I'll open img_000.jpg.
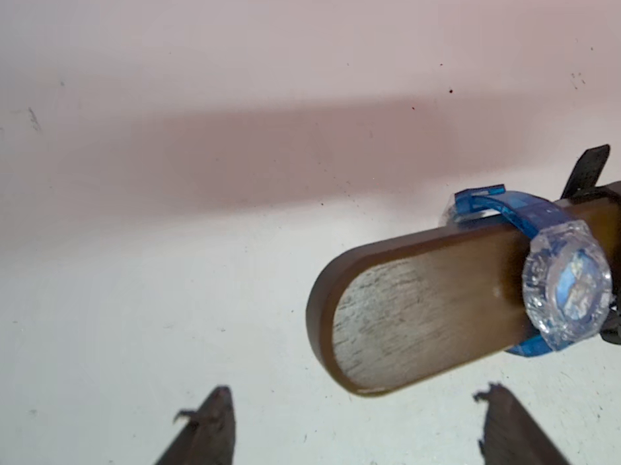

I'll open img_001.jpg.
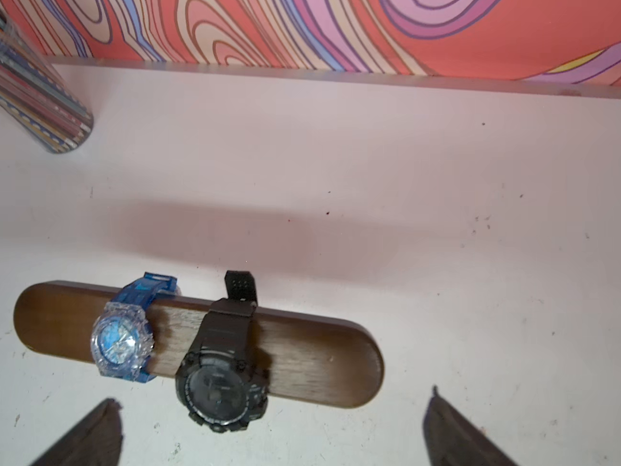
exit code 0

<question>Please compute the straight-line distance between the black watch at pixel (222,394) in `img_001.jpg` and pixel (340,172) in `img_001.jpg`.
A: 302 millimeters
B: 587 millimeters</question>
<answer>A</answer>
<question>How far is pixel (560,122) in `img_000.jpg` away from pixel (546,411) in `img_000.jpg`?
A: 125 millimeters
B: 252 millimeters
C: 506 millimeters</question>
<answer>B</answer>
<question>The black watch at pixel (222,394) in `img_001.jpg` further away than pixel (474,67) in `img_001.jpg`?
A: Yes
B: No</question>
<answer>B</answer>
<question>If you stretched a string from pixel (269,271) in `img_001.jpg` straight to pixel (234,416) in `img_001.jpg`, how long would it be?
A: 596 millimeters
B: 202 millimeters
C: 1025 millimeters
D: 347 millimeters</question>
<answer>B</answer>
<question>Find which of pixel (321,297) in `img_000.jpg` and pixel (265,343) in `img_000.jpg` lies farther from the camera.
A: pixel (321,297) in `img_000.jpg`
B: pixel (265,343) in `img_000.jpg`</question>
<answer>B</answer>
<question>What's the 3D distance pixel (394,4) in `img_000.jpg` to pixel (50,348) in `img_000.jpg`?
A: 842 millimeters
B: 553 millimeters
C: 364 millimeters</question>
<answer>C</answer>
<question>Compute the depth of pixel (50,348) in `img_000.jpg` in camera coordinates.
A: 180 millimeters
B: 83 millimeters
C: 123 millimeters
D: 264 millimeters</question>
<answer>D</answer>
